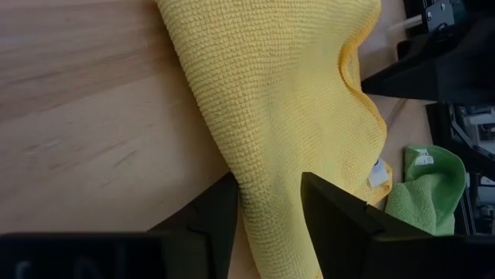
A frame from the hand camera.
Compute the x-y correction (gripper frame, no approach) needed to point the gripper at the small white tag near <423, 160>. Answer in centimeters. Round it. 19 centimeters right and 6 centimeters down
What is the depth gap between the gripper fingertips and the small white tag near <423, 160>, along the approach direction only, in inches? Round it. About 7 inches
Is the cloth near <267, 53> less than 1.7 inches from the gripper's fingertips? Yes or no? No
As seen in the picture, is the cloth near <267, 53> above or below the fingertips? Above
